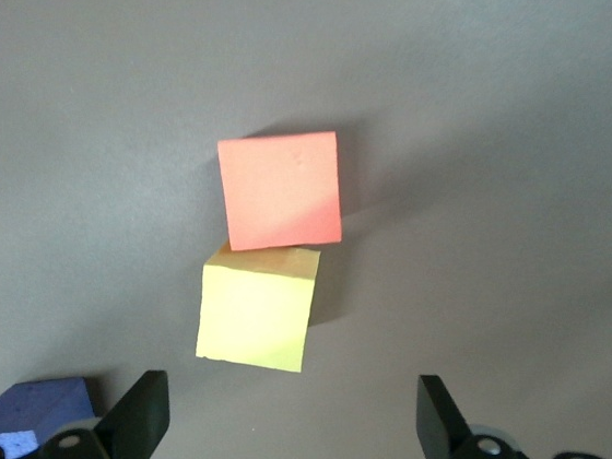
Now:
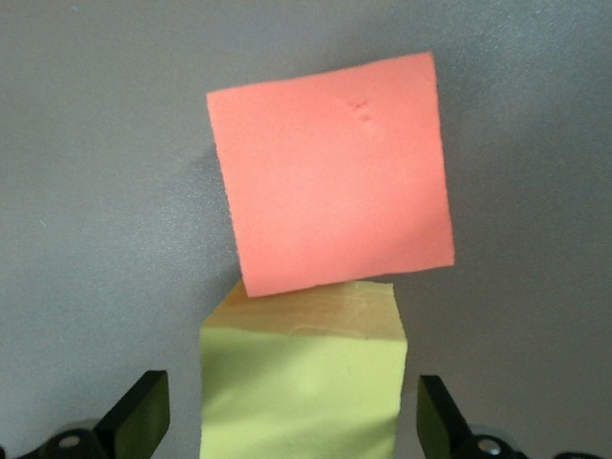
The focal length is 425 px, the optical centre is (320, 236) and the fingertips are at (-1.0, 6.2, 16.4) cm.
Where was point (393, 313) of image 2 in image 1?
[313, 266]
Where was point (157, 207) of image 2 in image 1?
[175, 191]
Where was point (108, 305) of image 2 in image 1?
[137, 252]
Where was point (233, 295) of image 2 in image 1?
[222, 249]
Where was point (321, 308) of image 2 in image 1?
[273, 261]
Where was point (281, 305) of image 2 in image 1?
[250, 257]
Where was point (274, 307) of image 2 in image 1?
[246, 258]
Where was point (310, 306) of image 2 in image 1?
[266, 259]
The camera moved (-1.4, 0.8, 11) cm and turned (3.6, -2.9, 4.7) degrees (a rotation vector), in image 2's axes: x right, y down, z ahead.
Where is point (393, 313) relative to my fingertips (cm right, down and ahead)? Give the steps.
Same point in image 1: (313, 266)
Lens distortion: small
With the camera's turn undone = (313, 266) rotated by (-3.6, 2.9, -4.7) degrees = (338, 293)
Parallax in x = 338 − 393 = -55 px
Pixels from centre = 338 − 320 = 18 px
Depth = (focal length × move right − pixels from centre × move ahead) ÷ parallax = (425 × (-1.4) − 18 × 11) ÷ (-55) = (-595 − 198) ÷ (-55) = -793 ÷ (-55) = 14.4 cm
Right of the camera = (x − centre x) × depth ÷ focal length = (393 − 320) × 14.4 ÷ 425 = 2.5 cm
Down from the camera = (y − centre y) × depth ÷ focal length = (313 − 236) × 14.4 ÷ 425 = 2.6 cm
Offset = (right, down, depth) − fingertips = (2.5, 2.6, 14.4) − (-1.0, 6.2, 16.4) = (3.5, -3.6, -2.0) cm
Between the fingers? no
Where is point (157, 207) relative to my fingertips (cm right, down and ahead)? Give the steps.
Same point in image 1: (175, 191)
Lens distortion: small
With the camera's turn undone = (175, 191) rotated by (-3.6, 2.9, -4.7) degrees = (197, 229)
Parallax in x = 197 − 157 = 40 px
Pixels from centre = 197 − 320 = -123 px
Depth = (focal length × move right − pixels from centre × move ahead) ÷ parallax = (425 × (-1.4) − (-123) × 11) ÷ 40 = (-595 − (-1353)) ÷ 40 = 758 ÷ 40 = 18.9 cm
Right of the camera = (x − centre x) × depth ÷ focal length = (157 − 320) × 18.9 ÷ 425 = -7.2 cm
Down from the camera = (y − centre y) × depth ÷ focal length = (207 − 236) × 18.9 ÷ 425 = -1.3 cm
Offset = (right, down, depth) − fingertips = (-7.2, -1.3, 18.9) − (-1.0, 6.2, 16.4) = (-6.2, -7.5, 2.5) cm
Between the fingers? no
